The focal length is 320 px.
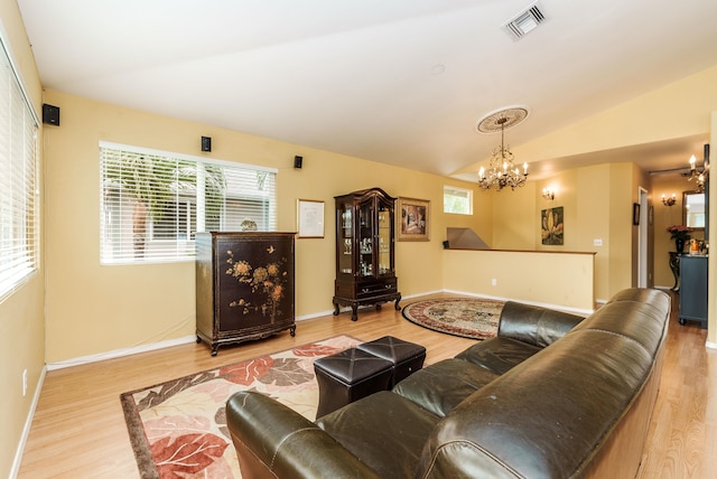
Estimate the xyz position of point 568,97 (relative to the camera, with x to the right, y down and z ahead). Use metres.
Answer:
(2.59, -1.75, 3.97)

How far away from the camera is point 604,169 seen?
5.39 metres

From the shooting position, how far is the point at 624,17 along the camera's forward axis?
9.02 ft

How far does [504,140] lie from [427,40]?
2.94 metres

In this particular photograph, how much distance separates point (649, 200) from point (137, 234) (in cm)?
858

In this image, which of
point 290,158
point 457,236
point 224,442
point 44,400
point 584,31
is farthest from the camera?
point 457,236

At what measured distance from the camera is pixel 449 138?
15.4ft

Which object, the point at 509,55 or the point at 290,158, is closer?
the point at 509,55

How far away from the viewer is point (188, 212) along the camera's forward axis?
11.4 feet

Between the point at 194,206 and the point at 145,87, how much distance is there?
3.93 ft

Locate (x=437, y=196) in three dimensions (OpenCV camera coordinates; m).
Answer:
(1.53, -0.84, 6.25)

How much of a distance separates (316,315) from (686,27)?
16.3ft

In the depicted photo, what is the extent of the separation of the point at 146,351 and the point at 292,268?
165 centimetres

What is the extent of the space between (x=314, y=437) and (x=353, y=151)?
424 centimetres

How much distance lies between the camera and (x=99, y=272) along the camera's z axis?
2.98m

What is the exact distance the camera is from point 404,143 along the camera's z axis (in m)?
4.65

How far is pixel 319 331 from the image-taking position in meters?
3.87

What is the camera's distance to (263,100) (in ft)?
10.5

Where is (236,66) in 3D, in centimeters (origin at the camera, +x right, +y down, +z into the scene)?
(-101, -144, 269)

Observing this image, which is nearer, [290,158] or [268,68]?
[268,68]

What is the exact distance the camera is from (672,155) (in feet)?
15.6

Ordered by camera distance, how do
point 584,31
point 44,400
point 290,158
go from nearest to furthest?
point 44,400, point 584,31, point 290,158
